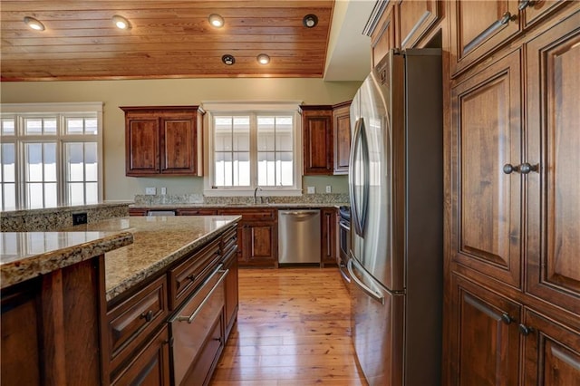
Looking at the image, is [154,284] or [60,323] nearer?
[60,323]

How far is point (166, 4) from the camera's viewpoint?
3291mm

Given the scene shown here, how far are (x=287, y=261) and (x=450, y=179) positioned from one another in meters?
2.85

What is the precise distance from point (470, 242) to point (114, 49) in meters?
4.93

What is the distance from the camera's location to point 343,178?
429cm

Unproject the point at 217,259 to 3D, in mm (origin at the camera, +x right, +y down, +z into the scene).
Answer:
(-452, 413, 1635)

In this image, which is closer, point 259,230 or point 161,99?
point 259,230

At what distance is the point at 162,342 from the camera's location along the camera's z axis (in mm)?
944

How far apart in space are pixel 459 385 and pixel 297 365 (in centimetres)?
97

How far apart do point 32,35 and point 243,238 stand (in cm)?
413

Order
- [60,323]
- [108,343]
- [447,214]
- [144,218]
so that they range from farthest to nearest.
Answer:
[144,218] > [447,214] > [108,343] > [60,323]

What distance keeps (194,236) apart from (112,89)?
14.3 feet

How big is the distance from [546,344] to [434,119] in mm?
901

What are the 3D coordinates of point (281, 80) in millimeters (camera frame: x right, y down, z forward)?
(-140, -1839, 4297)

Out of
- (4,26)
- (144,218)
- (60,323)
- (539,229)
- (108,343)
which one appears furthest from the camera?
(4,26)

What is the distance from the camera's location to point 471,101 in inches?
40.6

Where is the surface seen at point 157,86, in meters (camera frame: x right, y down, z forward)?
(-2.19, -1.75, 4.34)

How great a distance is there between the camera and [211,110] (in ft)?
14.1

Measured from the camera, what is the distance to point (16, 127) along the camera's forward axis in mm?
4457

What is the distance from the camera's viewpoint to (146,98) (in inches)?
172

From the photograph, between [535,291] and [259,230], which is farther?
[259,230]

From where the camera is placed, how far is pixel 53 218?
1.41m

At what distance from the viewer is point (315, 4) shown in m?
3.22
